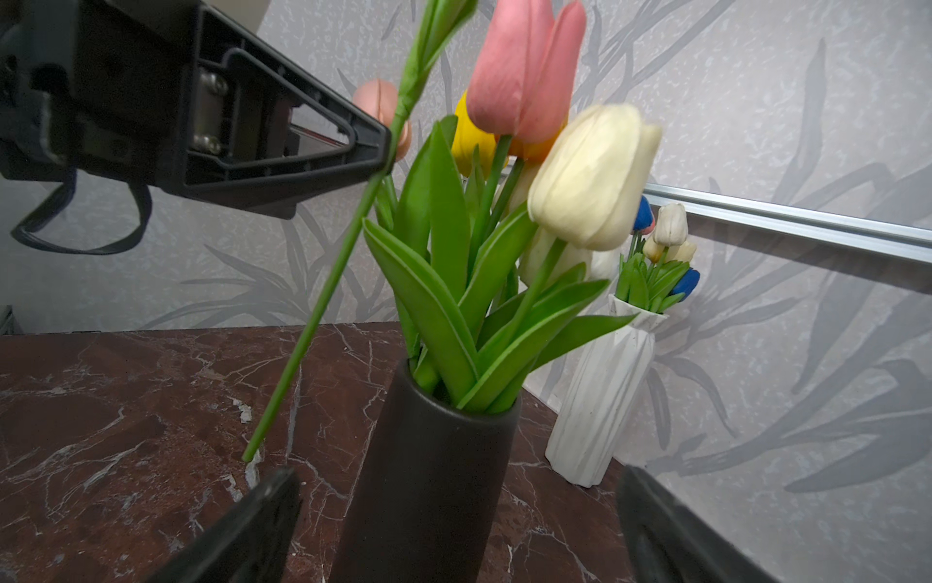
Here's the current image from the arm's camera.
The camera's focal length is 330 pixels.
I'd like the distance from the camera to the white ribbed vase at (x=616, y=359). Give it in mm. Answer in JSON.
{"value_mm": 407}
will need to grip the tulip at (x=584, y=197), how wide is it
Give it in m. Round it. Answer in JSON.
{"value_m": 0.03}
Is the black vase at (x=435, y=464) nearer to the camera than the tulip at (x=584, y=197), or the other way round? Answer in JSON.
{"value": "tulip"}
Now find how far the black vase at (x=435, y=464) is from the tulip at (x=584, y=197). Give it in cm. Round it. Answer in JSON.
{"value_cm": 13}
